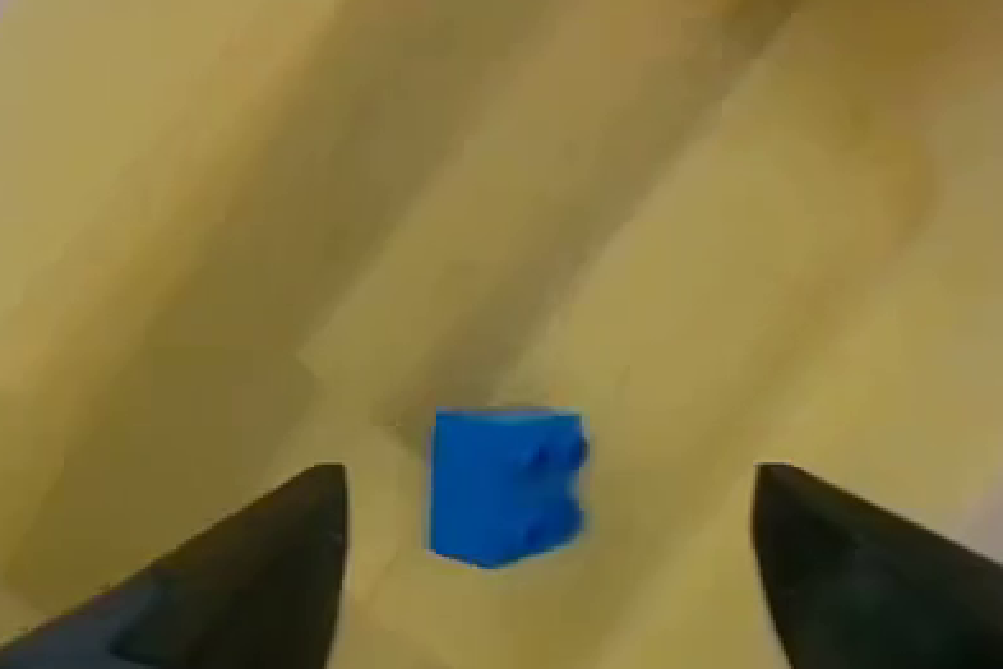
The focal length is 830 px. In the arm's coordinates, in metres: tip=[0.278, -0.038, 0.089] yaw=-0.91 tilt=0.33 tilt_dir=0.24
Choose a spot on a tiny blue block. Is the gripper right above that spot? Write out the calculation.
Tiny blue block: pixel (504, 488)
Spot straight below the gripper: (482, 432)
Gap right in the image ≈ 0.004 m
Gap up in the image ≈ -0.012 m
Image right, in the arm's axes = (cos(yaw), sin(yaw)) = (cos(-0.91), sin(-0.91)) = (0.614, -0.790)
Image up, in the arm's axes = (-sin(yaw), cos(yaw)) = (0.790, 0.614)
Move = gap right × image right + gap up × image up = 0.004 × (0.614, -0.790) + (-0.012) × (0.790, 0.614) = (-0.007, -0.011) m
New position = tip + move = (0.278, -0.038) + (-0.007, -0.011) = (0.271, -0.049) m
Length of the move = √((-0.007)² + (-0.011)²) = 0.013 m
Lined up (within 0.02 m)? 0.013 < 0.02, so yes
